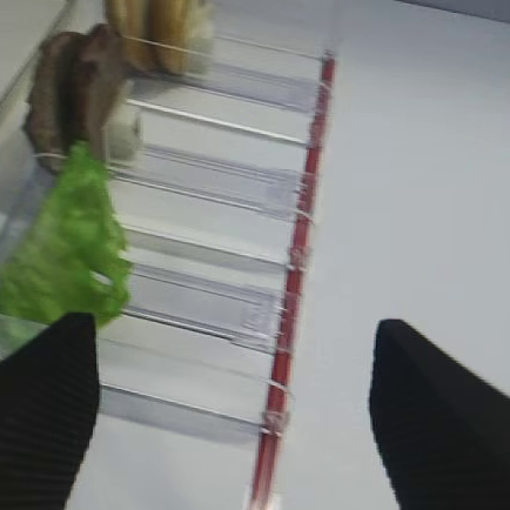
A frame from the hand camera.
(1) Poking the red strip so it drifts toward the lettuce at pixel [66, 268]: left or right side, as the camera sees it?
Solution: Right
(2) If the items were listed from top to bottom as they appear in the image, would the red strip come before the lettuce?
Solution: No
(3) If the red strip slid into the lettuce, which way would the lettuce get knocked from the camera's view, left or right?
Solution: Left
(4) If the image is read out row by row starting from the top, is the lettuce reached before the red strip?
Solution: Yes
